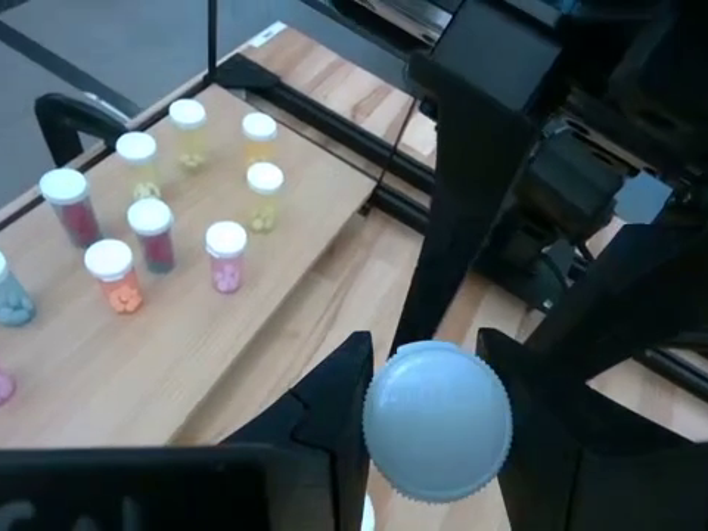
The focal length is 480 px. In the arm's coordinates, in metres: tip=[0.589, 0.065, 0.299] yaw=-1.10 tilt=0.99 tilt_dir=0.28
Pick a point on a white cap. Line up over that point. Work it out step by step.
White cap: at (435, 418)
Going straight down, the gripper lands at: (285, 517)
Offset right in the picture: about -0.005 m (as if seen from straight overhead; perspective puts the point's pixel right of the landing spot)
Offset up in the picture: about -0.021 m (as if seen from straight overhead; perspective puts the point's pixel above the landing spot)
Picture right, in the arm's axes = (cos(yaw), sin(yaw)) = (cos(-1.10), sin(-1.10)) = (0.454, -0.891)
Picture up, in the arm's axes = (-sin(yaw), cos(yaw)) = (0.891, 0.454)
Move = offset right * picture right + offset up * picture up = -0.005 * (0.454, -0.891) + (-0.021) * (0.891, 0.454) = (-0.021, -0.005) m
Target = tip + move = (0.589, 0.065) + (-0.021, -0.005) = (0.568, 0.060) m
Distance to move = sqrt((-0.021)^2 + (-0.005)^2) = 0.022 m
Lined up to begin with (within 0.02 m)? 0.022 >= 0.02, so no
